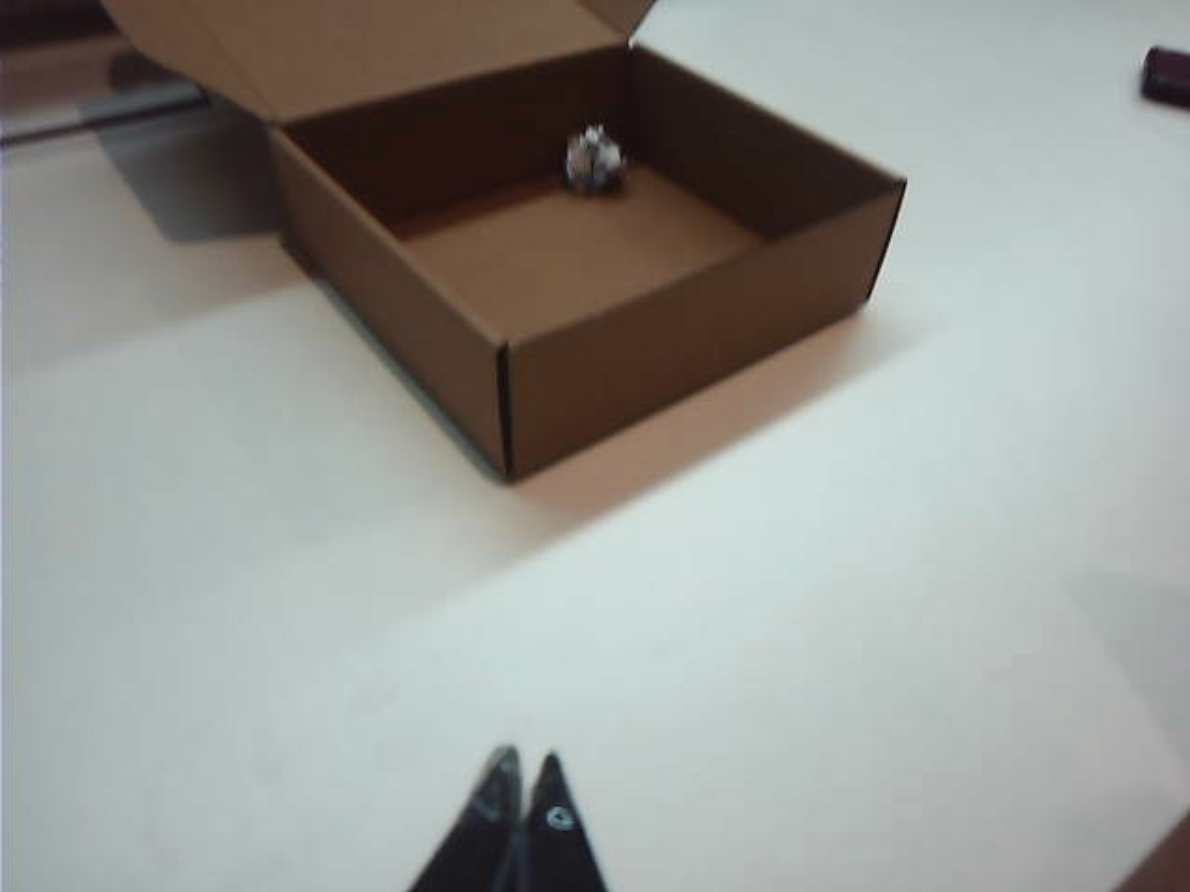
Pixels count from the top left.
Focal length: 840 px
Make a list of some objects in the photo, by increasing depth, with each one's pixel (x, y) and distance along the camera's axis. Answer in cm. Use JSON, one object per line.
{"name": "brown cardboard box", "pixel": [419, 144], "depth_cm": 41.4}
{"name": "crumpled silver foil ball", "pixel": [595, 164], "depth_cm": 45.1}

